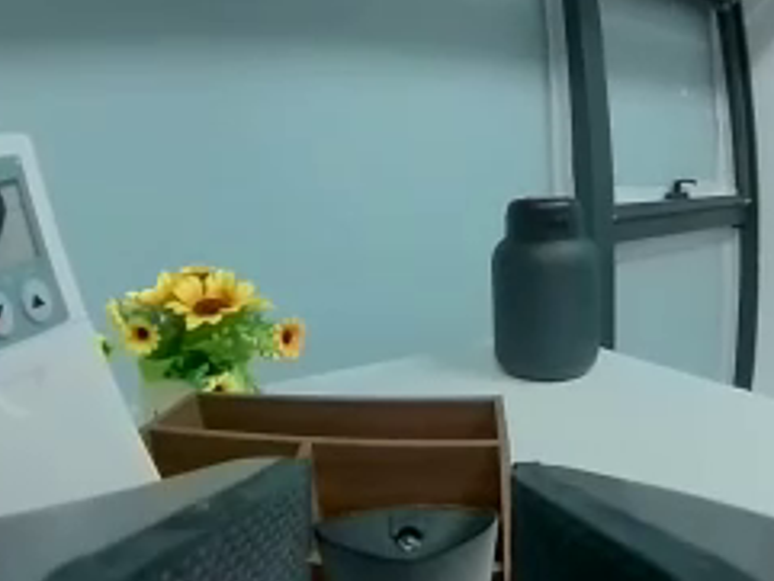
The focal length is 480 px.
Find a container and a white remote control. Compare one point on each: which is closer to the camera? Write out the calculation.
Container: pixel (547, 264), depth: about 54.4 cm
White remote control: pixel (33, 418), depth: about 11.8 cm
Compare the depths: 11.8 < 54.4
Answer: white remote control
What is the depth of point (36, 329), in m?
0.128
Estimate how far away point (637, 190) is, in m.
1.406
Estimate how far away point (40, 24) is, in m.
0.747
